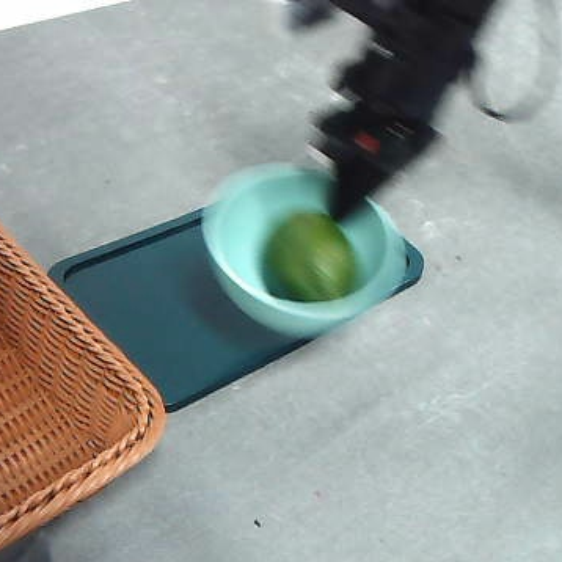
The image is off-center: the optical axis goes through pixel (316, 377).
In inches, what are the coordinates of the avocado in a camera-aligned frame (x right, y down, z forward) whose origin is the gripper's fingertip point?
(-0.1, -4.4, 15.0)

